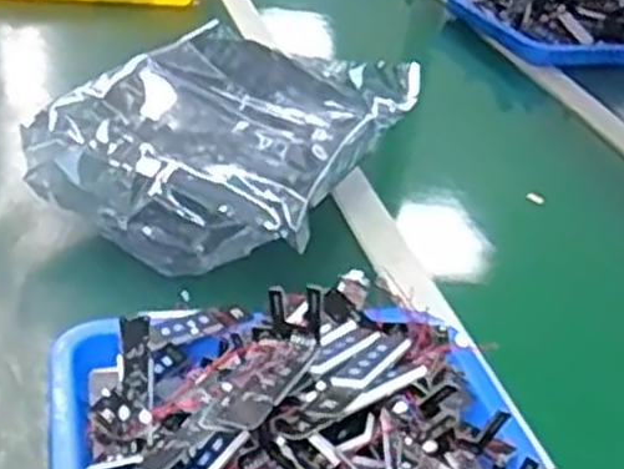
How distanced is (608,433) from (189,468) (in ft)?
3.127

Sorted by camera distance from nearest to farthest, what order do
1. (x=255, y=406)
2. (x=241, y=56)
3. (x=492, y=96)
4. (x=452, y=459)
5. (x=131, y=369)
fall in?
(x=255, y=406) < (x=452, y=459) < (x=131, y=369) < (x=241, y=56) < (x=492, y=96)

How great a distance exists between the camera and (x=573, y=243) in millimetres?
1349

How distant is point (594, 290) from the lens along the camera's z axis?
133.2cm

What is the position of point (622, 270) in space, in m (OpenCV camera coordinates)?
(0.396, 0.045, 1.291)

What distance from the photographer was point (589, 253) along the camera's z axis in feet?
4.368

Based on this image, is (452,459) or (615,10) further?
(615,10)

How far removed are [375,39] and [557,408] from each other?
0.709 m

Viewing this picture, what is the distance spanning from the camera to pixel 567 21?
4.153ft

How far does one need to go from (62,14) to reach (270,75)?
0.443 metres

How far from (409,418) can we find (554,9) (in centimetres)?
96.7

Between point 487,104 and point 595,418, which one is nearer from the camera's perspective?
point 595,418

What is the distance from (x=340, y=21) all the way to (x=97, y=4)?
2.277 feet

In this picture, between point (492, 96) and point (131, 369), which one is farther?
point (492, 96)

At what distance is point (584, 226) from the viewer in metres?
1.326

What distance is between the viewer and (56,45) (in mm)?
1282

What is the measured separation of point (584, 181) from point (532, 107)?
128 millimetres

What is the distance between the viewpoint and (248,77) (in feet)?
3.124

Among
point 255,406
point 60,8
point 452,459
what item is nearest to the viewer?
point 255,406

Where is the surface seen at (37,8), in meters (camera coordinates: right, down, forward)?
(-0.356, -0.294, 1.247)

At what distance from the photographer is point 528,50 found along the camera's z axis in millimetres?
1247

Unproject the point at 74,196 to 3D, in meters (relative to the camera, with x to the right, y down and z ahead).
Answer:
(-0.184, -0.029, 0.746)

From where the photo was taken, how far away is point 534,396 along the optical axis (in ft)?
4.559
